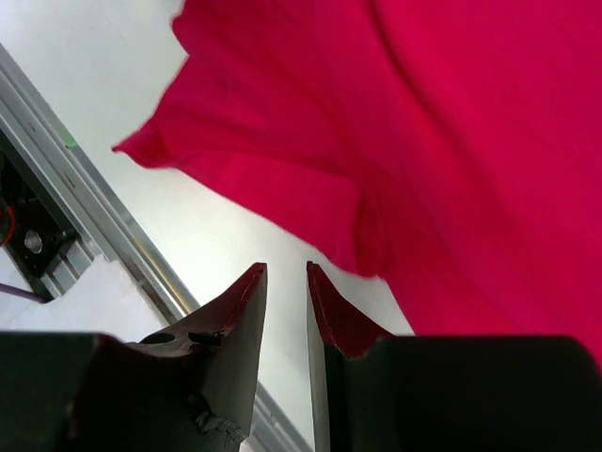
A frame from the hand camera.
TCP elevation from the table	7.3 cm.
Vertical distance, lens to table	20.2 cm.
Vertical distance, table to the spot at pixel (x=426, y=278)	0.0 cm.
